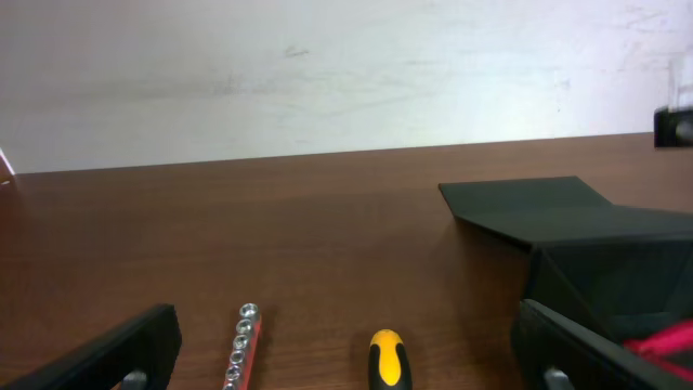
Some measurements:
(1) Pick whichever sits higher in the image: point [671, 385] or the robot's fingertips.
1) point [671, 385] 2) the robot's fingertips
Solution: 2)
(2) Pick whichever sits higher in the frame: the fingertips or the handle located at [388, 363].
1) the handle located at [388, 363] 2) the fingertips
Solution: 2)
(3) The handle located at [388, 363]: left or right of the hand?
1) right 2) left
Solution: 1)
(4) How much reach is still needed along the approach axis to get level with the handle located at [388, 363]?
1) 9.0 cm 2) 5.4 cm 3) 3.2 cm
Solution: 1)
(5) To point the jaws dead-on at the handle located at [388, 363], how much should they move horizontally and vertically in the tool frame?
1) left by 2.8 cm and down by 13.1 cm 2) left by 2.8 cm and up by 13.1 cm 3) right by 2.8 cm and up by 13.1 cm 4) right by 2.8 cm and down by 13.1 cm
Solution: 4)
